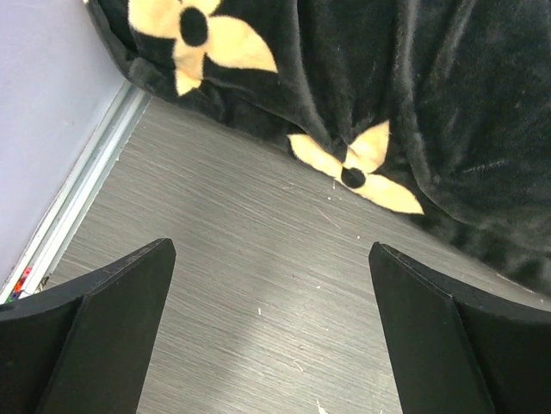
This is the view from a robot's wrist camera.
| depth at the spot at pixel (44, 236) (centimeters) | 37 |
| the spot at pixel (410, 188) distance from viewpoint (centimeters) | 35 |
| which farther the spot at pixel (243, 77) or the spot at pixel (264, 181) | spot at pixel (264, 181) |
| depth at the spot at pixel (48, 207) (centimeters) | 37 |
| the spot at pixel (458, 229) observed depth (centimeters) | 36 |
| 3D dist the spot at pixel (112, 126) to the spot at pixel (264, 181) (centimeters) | 19 |
